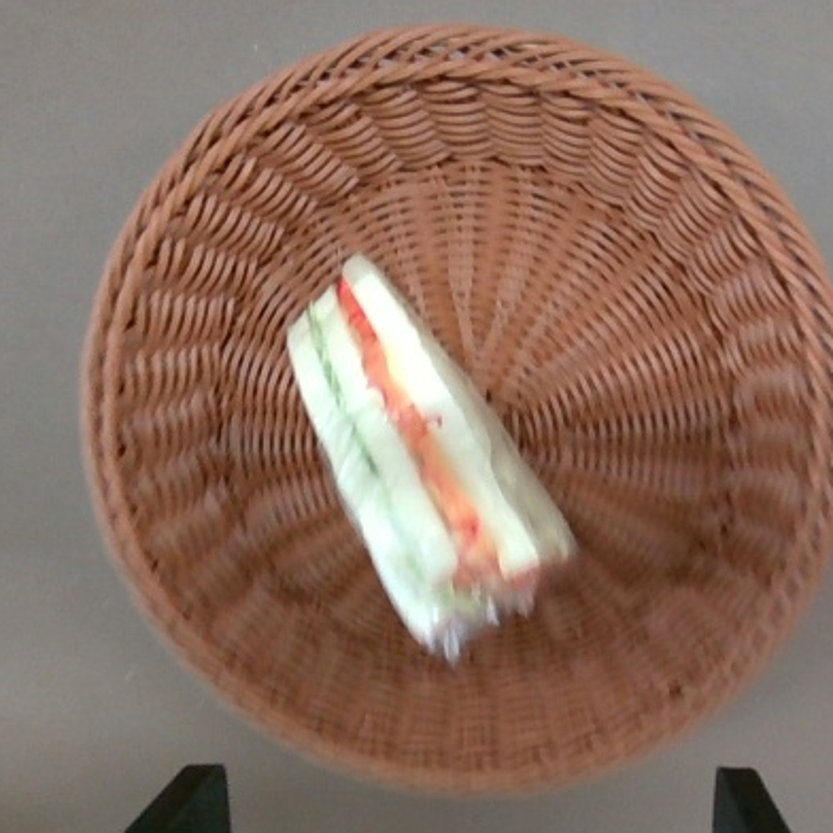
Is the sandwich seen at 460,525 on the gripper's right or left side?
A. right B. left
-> B.
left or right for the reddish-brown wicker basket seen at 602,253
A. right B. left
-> A.
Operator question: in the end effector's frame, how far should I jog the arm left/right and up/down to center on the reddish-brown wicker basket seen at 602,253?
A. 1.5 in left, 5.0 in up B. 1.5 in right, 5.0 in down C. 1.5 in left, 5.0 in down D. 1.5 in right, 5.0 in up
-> D.
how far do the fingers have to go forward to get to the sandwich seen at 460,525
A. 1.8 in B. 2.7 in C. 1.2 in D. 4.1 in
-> D.
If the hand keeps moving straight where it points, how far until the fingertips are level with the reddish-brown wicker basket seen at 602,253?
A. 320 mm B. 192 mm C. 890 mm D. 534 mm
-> B.
